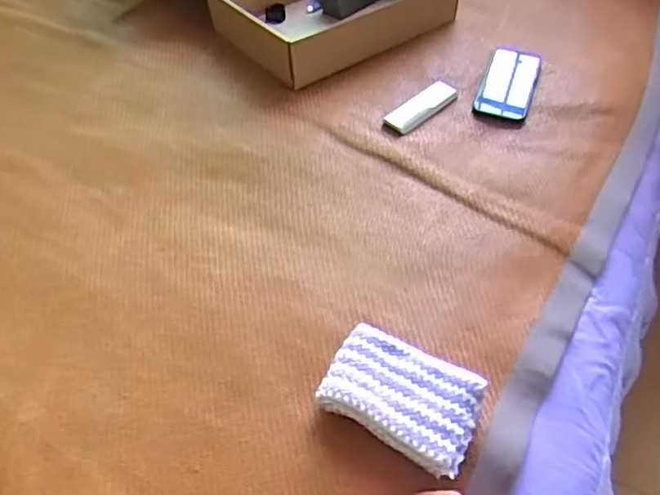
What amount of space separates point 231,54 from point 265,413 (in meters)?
0.65

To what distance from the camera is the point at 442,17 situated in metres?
1.00

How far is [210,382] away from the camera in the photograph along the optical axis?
1.995 feet

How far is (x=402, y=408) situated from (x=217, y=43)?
72.9 cm

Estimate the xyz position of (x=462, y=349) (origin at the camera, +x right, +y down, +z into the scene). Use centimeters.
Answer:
(14.3, 11.0, 63.4)

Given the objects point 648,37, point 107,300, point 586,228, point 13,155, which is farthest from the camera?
point 648,37

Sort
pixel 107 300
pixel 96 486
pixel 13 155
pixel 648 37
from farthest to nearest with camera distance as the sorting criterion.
pixel 648 37, pixel 13 155, pixel 107 300, pixel 96 486

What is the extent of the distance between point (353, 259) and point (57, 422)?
14.21 inches

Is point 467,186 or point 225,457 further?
point 467,186

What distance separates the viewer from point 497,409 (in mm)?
594

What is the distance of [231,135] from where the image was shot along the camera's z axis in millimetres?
848

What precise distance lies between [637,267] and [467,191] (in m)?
0.24

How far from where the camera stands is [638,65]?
908 mm

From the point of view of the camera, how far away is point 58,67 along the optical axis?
3.114 feet

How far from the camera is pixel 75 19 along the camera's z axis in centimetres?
106.6

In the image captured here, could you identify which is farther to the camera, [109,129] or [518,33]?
[518,33]

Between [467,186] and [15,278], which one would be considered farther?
[467,186]

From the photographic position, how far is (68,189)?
2.558 ft

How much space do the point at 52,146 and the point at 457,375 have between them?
631 millimetres

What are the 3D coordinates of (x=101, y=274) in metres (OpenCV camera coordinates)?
(-0.270, 0.032, 0.695)

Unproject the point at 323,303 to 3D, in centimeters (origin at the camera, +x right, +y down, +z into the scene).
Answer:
(-0.8, 6.4, 67.1)

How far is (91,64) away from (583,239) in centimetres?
79.5

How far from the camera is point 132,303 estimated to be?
0.67 metres
